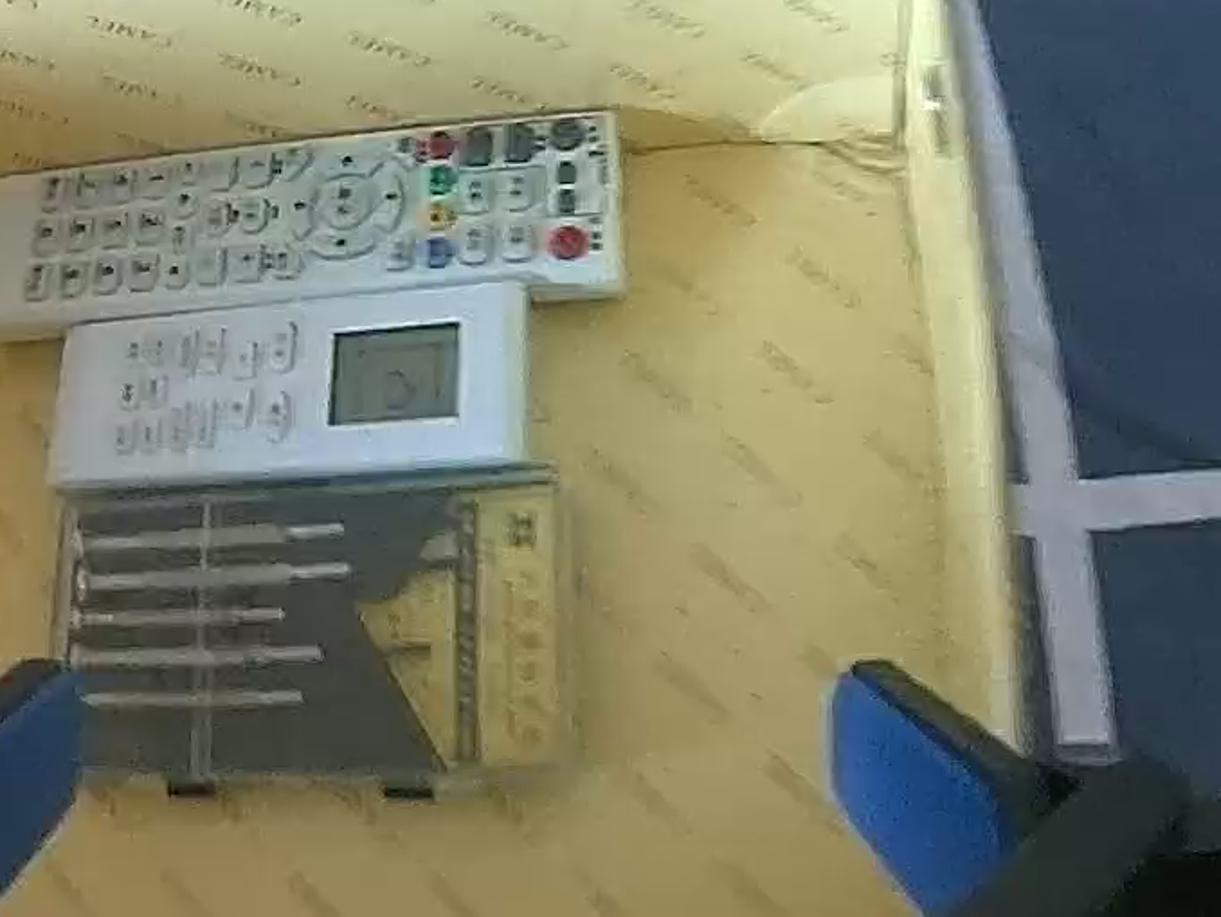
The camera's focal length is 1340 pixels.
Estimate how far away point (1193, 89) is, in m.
0.302
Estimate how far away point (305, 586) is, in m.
0.294
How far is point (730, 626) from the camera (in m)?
0.280
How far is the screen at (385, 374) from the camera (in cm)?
30.8
